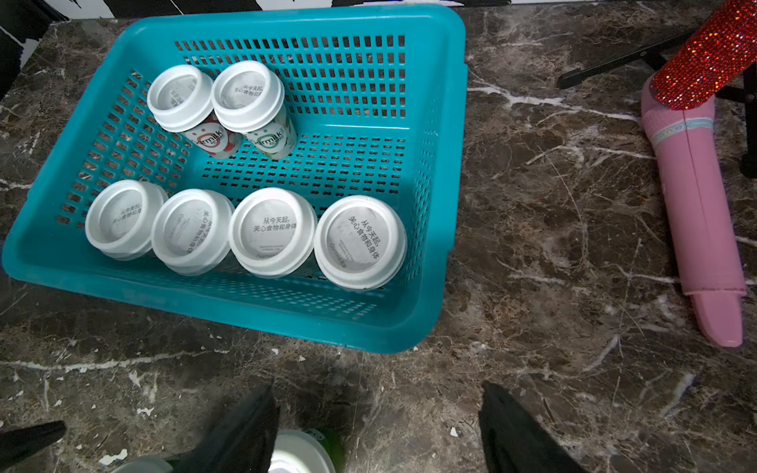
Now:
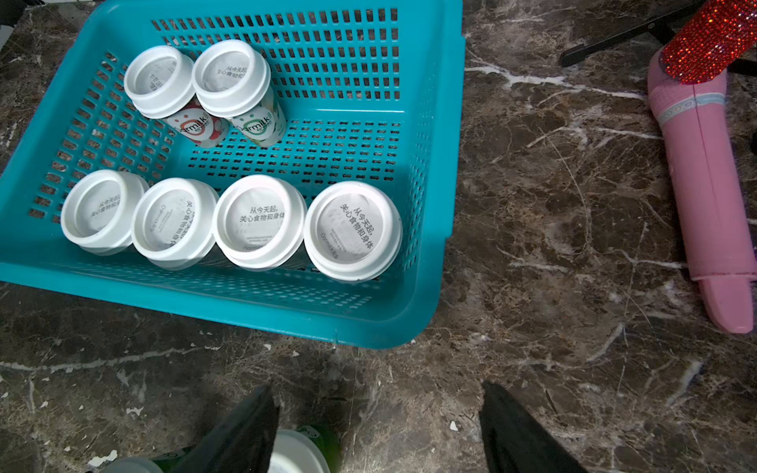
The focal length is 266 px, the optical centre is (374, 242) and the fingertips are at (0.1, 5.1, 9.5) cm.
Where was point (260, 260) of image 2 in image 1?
[272, 268]
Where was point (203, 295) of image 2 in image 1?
[216, 299]
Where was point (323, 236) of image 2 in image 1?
[332, 246]
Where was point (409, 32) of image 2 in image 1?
[416, 56]
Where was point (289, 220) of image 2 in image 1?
[301, 231]
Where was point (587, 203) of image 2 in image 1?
[584, 219]
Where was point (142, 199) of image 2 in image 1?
[162, 208]
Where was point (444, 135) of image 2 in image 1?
[448, 153]
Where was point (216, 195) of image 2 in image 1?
[231, 205]
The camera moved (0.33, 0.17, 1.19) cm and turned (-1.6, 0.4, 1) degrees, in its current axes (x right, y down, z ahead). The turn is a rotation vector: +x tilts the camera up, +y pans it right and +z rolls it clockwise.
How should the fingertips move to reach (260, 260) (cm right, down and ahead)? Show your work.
Match in image 1: (272, 268)
Lens distortion: small, but non-square pixels can throw off triangulation
Depth: about 19.4 cm
Right of the camera = (x - centre x) * depth / focal length = (260 - 374) * 19.4 / 266 = -8.3 cm
Down from the camera = (y - centre y) * depth / focal length = (260 - 242) * 19.4 / 266 = 1.3 cm
Offset = (right, down, depth) - fingertips = (-8.3, 1.3, 19.4) - (0.1, 5.1, 9.5) = (-8.4, -3.8, 9.9) cm
Between the fingers? no
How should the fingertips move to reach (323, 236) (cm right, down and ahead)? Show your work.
Match in image 1: (332, 246)
Lens distortion: small
With the camera's turn undone = (332, 246) rotated by (1.6, -0.4, -1) degrees = (330, 239)
Parallax in x = 330 - 323 = 7 px, too small to triangulate
Depth: about 19.7 cm
Right of the camera = (x - centre x) * depth / focal length = (323 - 374) * 19.7 / 266 = -3.8 cm
Down from the camera = (y - centre y) * depth / focal length = (236 - 242) * 19.7 / 266 = -0.4 cm
Offset = (right, down, depth) - fingertips = (-3.8, -0.4, 19.7) - (0.1, 5.1, 9.5) = (-3.9, -5.5, 10.2) cm
Between the fingers? no
